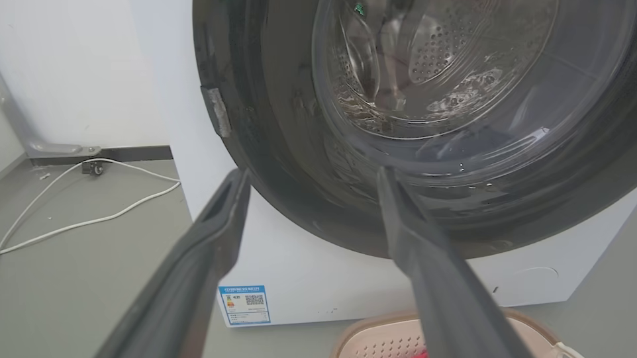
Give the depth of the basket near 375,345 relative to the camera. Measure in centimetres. About 46.7 centimetres.
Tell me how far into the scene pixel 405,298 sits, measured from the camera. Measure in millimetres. About 550 millimetres.
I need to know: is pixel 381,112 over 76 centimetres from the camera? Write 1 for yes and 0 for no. 0
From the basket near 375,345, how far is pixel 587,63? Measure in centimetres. About 43.2 centimetres.
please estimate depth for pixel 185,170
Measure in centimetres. About 36.3 centimetres.
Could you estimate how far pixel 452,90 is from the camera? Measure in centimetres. About 37.6 centimetres.
